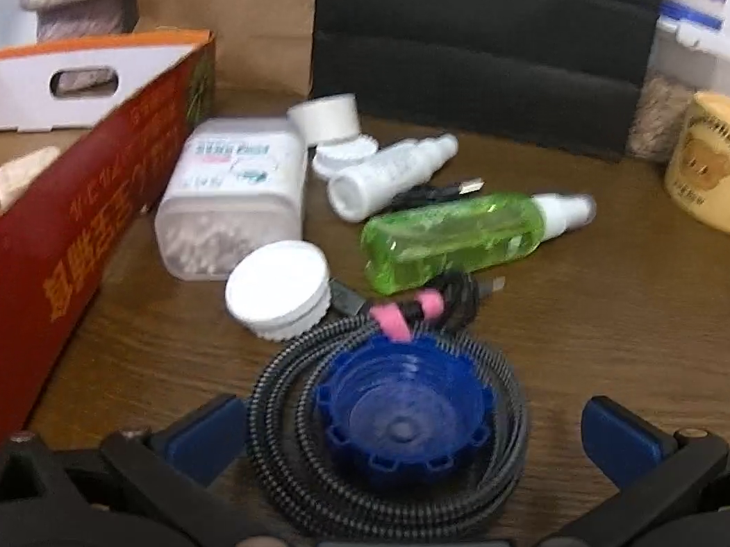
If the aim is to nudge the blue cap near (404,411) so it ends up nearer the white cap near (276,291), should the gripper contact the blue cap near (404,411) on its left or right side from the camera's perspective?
right
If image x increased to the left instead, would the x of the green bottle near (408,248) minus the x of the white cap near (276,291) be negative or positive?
negative
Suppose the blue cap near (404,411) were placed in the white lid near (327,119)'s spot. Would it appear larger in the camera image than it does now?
no
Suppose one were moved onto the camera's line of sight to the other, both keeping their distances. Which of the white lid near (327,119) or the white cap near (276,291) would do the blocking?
the white cap
